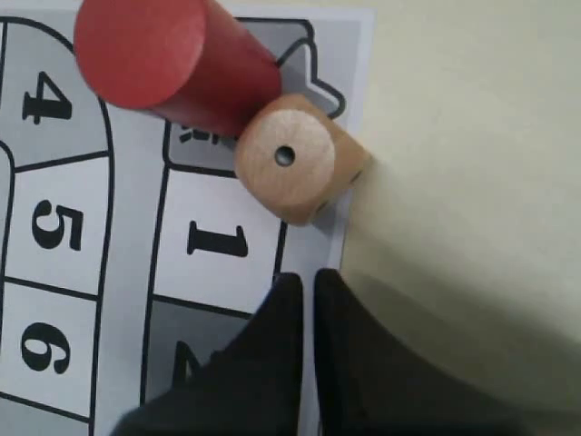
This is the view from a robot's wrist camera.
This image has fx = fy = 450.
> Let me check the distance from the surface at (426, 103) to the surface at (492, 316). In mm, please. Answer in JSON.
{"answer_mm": 67}
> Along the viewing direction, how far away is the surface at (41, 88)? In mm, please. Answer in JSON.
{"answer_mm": 175}
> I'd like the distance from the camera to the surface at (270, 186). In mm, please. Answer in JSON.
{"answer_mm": 119}
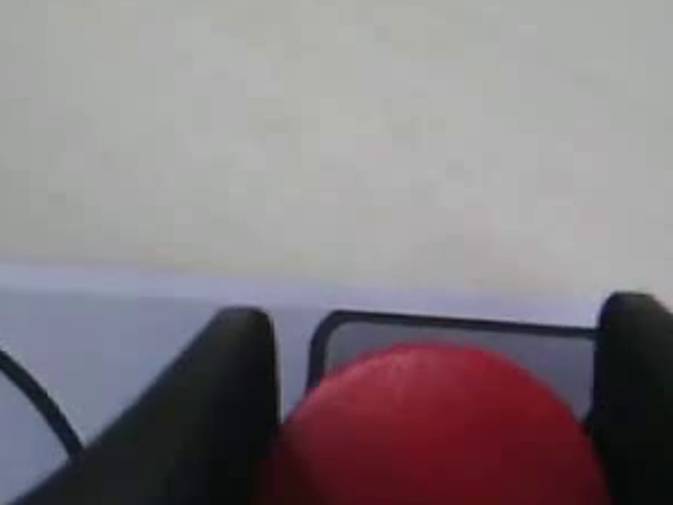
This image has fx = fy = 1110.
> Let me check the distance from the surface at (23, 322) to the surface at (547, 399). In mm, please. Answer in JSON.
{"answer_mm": 97}
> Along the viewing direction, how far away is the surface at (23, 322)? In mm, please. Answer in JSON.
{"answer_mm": 177}
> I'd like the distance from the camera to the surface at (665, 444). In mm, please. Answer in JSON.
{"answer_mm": 93}
